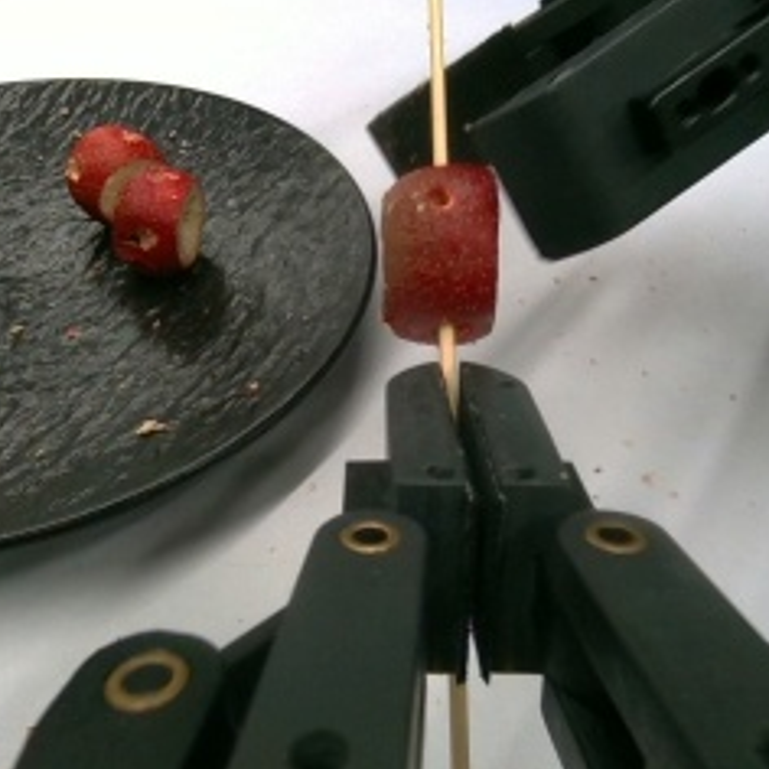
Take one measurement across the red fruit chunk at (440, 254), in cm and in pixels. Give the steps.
Real span ~ 1.6 cm
Edges: (386, 254), (496, 254)
Span in the image = 496 - 386 = 110 px
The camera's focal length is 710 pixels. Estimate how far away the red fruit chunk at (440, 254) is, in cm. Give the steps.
Depth = focal length * real span / span in the image = 710 * 1.6 / 110 = 10.3 cm
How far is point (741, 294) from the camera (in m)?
0.238
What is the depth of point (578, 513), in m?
0.075
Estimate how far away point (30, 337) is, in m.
0.194
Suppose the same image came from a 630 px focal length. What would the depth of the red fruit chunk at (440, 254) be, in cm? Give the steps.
Depth = focal length * real span / span in the image = 630 * 1.6 / 110 = 9.2 cm
